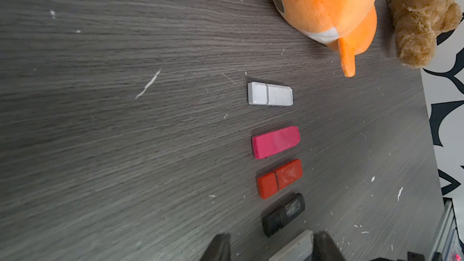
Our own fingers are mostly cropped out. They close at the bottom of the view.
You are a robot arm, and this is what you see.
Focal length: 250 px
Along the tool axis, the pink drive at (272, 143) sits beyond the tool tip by 12.4 cm.
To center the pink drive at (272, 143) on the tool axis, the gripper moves 0.4 cm to the right and 3.9 cm down.
